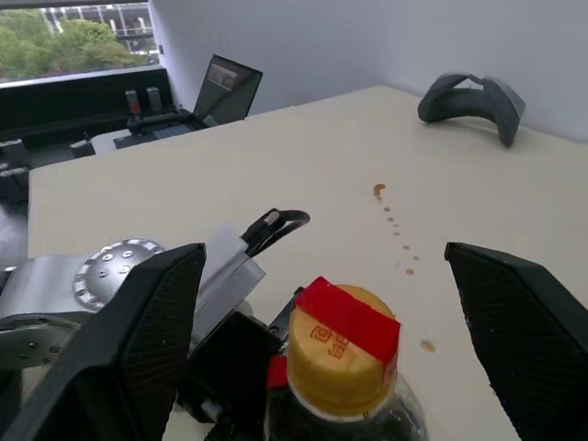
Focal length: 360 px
Prompt: Sanity check: how long is the yellow cap really?
Response: 2.9 cm

Prompt: Tell me the actual length of the red strap at 350,317.
Response: 2.9 cm

